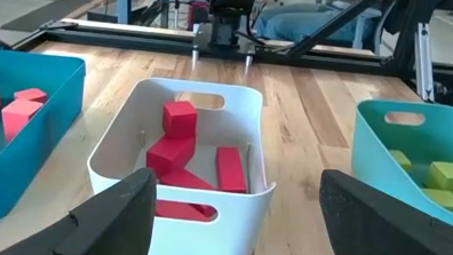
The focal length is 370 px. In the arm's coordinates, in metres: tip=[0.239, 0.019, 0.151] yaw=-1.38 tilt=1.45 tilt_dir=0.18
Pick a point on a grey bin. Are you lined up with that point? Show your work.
Grey bin: pixel (175, 172)
Going straight down, the gripper lands: below the image
Error right in the image ≈ -0.034 m
Error up in the image ≈ 0.217 m
Image right, in the arm's axes = (cos(yaw), sin(yaw)) = (cos(-1.38), sin(-1.38)) = (0.190, -0.982)
Image up, in the arm's axes = (-sin(yaw), cos(yaw)) = (0.982, 0.190)
Move = error right × image right + error up × image up = -0.034 × (0.190, -0.982) + 0.217 × (0.982, 0.190) = (0.207, 0.075) m
New position = tip + move = (0.239, 0.019) + (0.207, 0.075) = (0.446, 0.094) m
Length of the move = √(0.207² + 0.075²) = 0.220 m
Lined up (within 0.02 m)? 0.220 ≥ 0.02, so no
